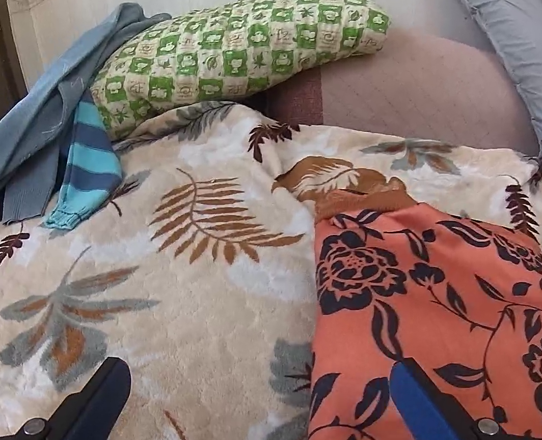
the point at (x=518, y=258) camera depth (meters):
0.202
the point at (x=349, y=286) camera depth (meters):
0.183
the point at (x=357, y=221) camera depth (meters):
0.231
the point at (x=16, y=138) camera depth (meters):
0.335
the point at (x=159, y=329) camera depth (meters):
0.211
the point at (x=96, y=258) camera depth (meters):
0.274
